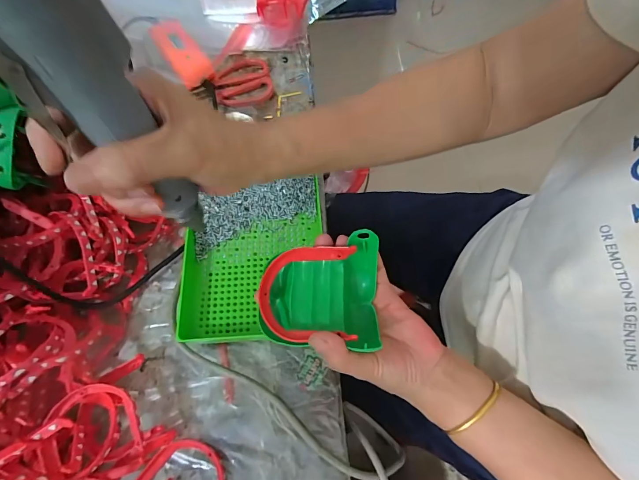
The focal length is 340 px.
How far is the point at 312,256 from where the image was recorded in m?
0.284

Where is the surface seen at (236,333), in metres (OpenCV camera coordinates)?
(-0.086, 0.096, 0.351)

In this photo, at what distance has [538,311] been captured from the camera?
0.265 m

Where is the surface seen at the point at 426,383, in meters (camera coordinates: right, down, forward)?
(0.087, 0.116, 0.276)

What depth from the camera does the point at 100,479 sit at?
0.974ft

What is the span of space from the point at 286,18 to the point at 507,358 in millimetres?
583

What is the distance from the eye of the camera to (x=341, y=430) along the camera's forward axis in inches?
12.92

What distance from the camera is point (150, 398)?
339 millimetres

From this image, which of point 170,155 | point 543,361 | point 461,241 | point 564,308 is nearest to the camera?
point 170,155

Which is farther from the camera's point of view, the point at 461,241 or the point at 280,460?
the point at 461,241

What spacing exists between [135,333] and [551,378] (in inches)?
15.20

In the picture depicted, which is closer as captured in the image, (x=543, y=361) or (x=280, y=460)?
(x=543, y=361)

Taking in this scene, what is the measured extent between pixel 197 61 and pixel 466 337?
52.5 centimetres

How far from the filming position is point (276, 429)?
32.3cm

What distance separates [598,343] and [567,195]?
99 millimetres

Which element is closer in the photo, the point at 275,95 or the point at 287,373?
the point at 287,373

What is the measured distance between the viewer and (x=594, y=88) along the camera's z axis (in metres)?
0.249

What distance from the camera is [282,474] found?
0.307m

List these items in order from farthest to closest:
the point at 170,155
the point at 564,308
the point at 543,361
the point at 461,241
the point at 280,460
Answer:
the point at 461,241
the point at 280,460
the point at 543,361
the point at 564,308
the point at 170,155

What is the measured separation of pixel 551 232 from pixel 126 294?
405mm

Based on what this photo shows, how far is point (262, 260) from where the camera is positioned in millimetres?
386

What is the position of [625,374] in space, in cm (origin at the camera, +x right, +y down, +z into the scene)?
(16.5, 7.3, 18.4)

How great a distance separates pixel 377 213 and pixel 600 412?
0.341 m
